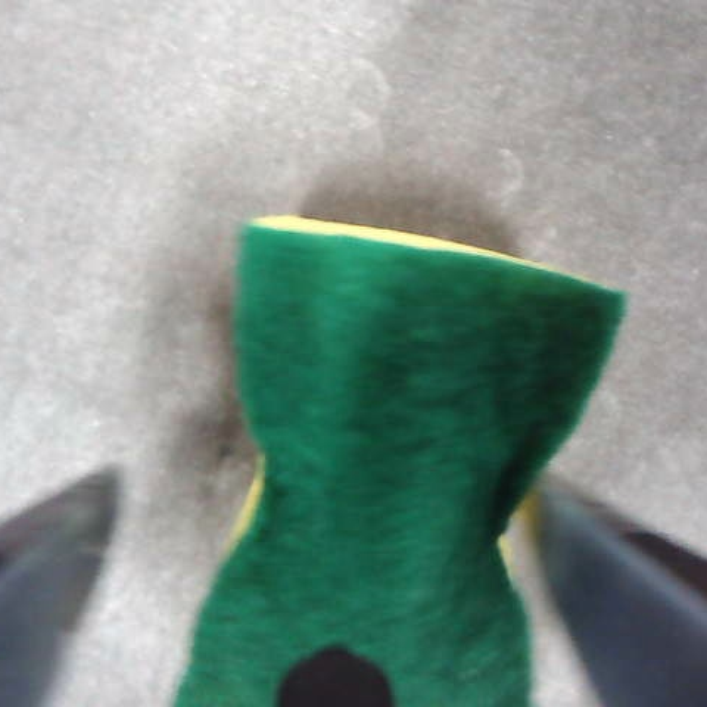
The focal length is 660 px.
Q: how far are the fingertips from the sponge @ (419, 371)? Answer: Around 3.5 centimeters
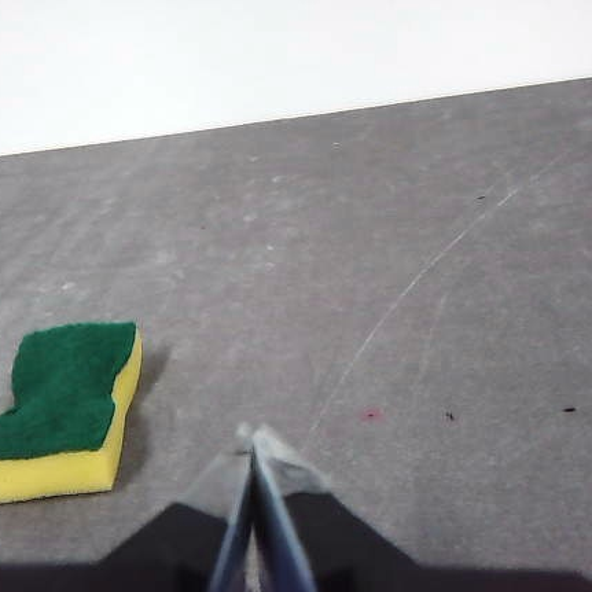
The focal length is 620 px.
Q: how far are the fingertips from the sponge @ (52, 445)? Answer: Around 16.9 centimeters
